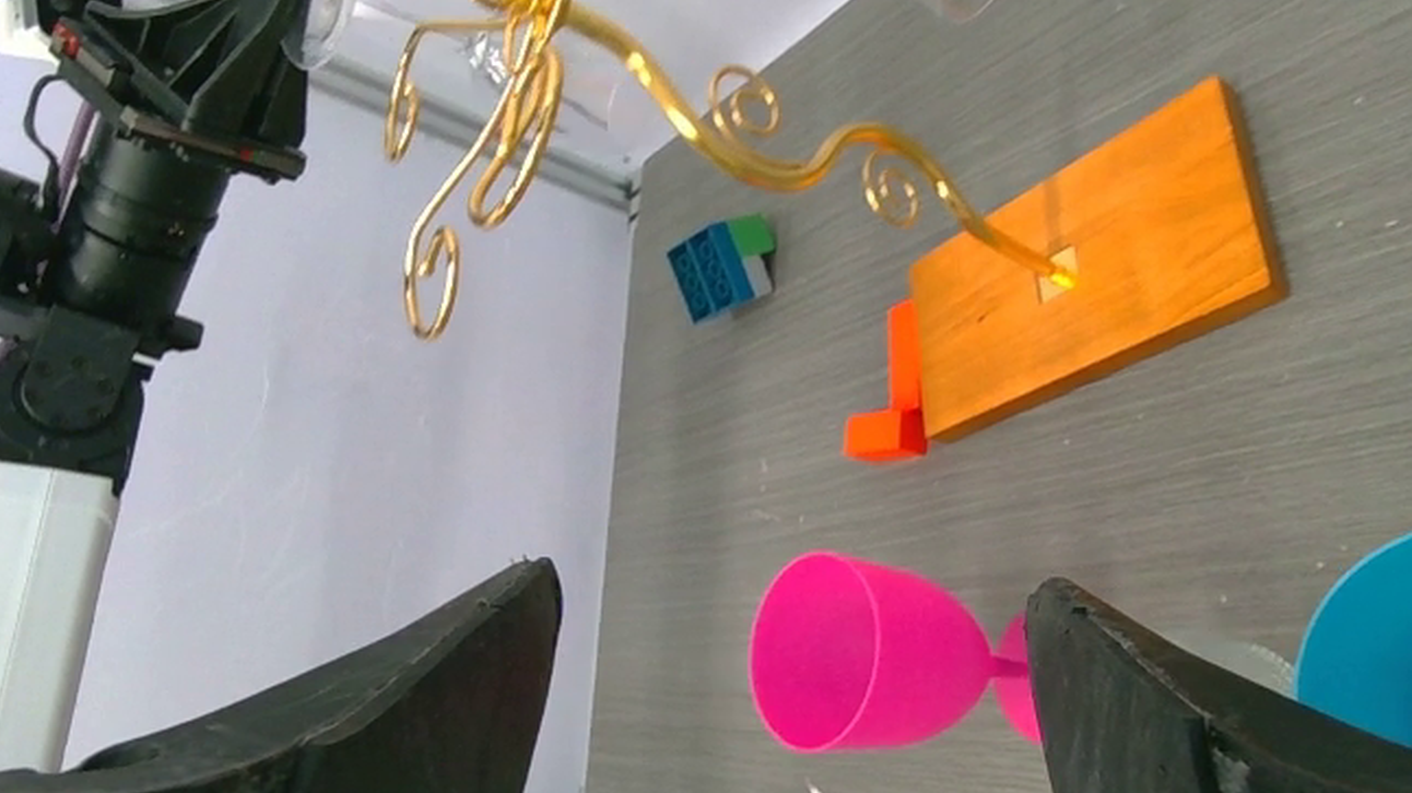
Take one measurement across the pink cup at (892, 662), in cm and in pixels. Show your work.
True size ≈ 7.1 cm
Edges: (889, 568), (896, 744)
Apparent size = √((896 − 889)² + (744 − 568)²) = 176 px
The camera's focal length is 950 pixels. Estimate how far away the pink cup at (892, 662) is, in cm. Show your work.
Distance = focal length × true size / apparent size = 950 × 7.1 / 176 = 38.3 cm
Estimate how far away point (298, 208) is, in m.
0.846
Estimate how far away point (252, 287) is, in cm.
81.3
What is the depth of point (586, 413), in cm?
100.5
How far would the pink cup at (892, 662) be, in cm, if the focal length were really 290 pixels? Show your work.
Distance = focal length × true size / apparent size = 290 × 7.1 / 176 = 11.7 cm
